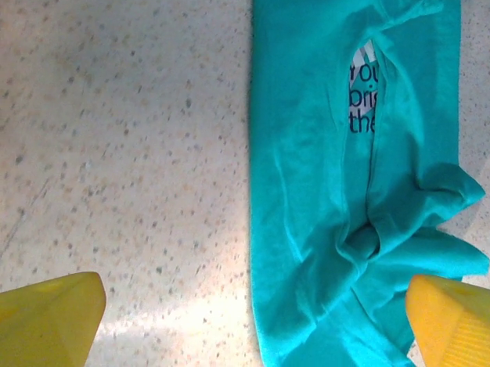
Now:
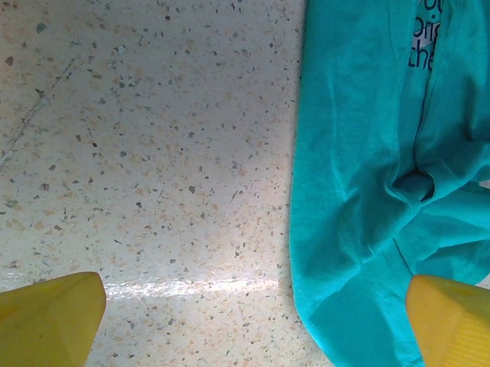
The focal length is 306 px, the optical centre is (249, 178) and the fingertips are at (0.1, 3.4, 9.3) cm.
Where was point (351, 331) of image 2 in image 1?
out of view
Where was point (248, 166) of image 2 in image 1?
[208, 243]
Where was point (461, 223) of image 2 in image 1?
[414, 269]
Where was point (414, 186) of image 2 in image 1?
[364, 242]
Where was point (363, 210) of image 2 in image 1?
[318, 268]
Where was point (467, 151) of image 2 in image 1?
[412, 203]
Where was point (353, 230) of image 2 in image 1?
[308, 290]
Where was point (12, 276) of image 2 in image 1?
out of view
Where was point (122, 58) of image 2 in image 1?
[89, 171]
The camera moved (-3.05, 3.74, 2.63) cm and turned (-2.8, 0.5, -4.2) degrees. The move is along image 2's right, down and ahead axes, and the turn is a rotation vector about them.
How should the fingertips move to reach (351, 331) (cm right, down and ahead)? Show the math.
Match in image 1: out of view, so can't triangulate
Estimated depth: about 21.8 cm
Right of the camera = (x - centre x) * depth / focal length = (351 - 249) * 21.8 / 306 = 7.3 cm
Down from the camera = (y - centre y) * depth / focal length = (331 - 178) * 21.8 / 306 = 10.9 cm
Offset = (right, down, depth) - fingertips = (7.3, 10.9, 21.8) - (0.1, 3.4, 9.3) = (7.2, 7.5, 12.5) cm
Would closing now pinch that exact spot? no
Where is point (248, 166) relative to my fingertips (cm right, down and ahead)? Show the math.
Match in image 1: (208, 243)
Lens distortion: small
With the camera's turn undone = (208, 243) rotated by (2.8, -0.5, 4.2) degrees = (202, 224)
Shift in y = 224 - 166 = 58 px
Pixels from centre = 224 - 178 = 46 px
Depth = (focal length * move down - pixels from centre * move ahead) / shift = (306 * 3.74 - 46 * 2.63) / 58 = (1144.44 - 120.98) / 58 = 1023.46 / 58 = 17.6 cm
Right of the camera = (x - centre x) * depth / focal length = (248 - 249) * 17.6 / 306 = -0.1 cm
Down from the camera = (y - centre y) * depth / focal length = (166 - 178) * 17.6 / 306 = -0.7 cm
Offset = (right, down, depth) - fingertips = (-0.1, -0.7, 17.6) - (0.1, 3.4, 9.3) = (-0.2, -4.1, 8.3) cm
Would closing now pinch that exact spot? no
